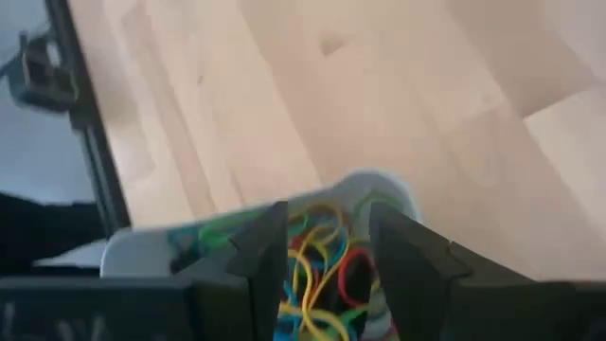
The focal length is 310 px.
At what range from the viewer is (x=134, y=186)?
301 millimetres

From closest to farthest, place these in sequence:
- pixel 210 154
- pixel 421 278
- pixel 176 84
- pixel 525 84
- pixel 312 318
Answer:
pixel 421 278 → pixel 312 318 → pixel 525 84 → pixel 210 154 → pixel 176 84

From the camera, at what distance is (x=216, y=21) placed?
29.2 cm

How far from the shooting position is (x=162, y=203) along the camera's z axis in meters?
0.288

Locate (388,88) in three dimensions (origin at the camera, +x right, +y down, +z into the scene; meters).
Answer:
(0.067, -0.061, 0.233)

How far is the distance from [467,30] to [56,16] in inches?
17.48

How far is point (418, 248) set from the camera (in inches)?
2.81

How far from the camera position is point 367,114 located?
0.236 metres

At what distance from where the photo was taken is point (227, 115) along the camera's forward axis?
0.905 ft

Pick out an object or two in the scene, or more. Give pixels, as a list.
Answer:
- rubber bands (322,260)

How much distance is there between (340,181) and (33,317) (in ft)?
0.470

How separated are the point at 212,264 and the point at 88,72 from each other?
37.9 cm

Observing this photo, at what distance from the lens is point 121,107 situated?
1.046 ft

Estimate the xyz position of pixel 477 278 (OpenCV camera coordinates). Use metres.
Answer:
(0.033, 0.021, 0.058)

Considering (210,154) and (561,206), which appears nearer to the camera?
(561,206)

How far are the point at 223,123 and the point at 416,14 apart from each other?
0.180m

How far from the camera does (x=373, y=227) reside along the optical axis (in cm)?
10.1

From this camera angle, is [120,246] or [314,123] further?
[314,123]
